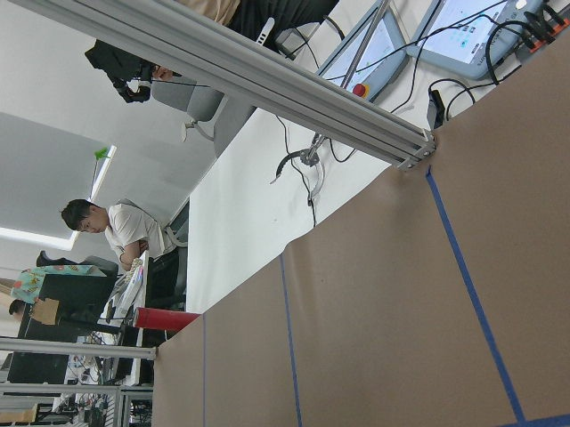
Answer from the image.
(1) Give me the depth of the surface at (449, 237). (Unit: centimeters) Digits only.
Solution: 56.5
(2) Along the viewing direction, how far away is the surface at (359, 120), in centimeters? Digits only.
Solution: 54.9
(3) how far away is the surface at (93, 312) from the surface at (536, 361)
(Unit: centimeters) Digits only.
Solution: 216.0
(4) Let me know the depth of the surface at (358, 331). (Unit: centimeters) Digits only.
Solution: 66.7
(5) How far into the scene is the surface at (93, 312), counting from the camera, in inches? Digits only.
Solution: 84.6
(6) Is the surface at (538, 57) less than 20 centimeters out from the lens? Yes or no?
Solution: No.
